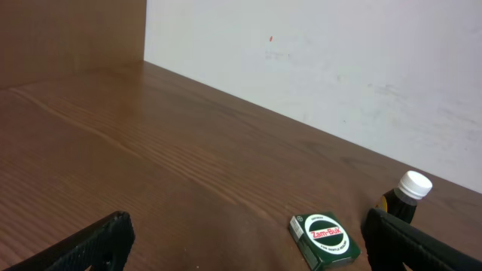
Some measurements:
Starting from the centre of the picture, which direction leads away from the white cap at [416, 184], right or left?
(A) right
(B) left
B
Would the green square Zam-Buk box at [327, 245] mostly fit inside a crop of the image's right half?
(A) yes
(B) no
A
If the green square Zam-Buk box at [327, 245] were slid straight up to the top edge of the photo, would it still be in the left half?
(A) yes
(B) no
B
